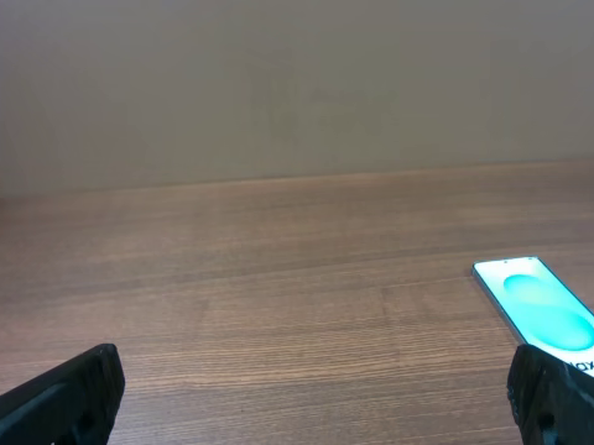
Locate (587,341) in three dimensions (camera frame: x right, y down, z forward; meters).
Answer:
(0.221, 0.091, 0.289)

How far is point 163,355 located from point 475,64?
531 mm

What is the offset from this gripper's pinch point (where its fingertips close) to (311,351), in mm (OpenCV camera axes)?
(7, 69, 223)

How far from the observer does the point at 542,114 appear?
58.0 cm

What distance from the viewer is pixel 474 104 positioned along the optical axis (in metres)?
0.573

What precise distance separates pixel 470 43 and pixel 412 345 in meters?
0.431

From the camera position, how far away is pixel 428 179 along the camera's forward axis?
1.898ft

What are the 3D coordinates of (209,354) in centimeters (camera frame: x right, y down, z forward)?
(-6.9, 10.6, 32.5)

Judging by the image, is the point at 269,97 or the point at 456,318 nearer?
the point at 456,318

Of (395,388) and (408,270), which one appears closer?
(395,388)

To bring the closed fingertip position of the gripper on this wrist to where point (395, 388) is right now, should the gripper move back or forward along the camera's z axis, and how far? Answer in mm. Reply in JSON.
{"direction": "forward", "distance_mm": 187}

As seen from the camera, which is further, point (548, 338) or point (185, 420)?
point (548, 338)

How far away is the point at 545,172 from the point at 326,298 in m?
0.426

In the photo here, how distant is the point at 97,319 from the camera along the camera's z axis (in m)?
0.373

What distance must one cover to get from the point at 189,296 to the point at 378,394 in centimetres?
20.2

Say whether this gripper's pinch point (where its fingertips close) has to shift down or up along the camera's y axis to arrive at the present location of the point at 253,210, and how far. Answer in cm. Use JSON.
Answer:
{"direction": "up", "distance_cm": 4.9}

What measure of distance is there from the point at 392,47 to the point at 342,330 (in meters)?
0.393

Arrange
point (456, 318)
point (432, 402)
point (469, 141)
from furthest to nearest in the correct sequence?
point (469, 141), point (456, 318), point (432, 402)

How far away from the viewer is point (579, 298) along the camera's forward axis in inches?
13.49

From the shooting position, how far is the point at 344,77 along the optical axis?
553 millimetres

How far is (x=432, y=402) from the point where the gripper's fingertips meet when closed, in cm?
21.5

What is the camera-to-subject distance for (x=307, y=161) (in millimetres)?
613

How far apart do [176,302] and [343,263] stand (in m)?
0.169

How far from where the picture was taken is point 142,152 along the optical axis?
1.979ft

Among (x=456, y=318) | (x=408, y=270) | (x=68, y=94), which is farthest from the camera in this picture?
(x=68, y=94)

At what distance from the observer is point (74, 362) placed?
0.272 ft

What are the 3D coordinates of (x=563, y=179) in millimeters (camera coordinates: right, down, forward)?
(384, -61, 551)
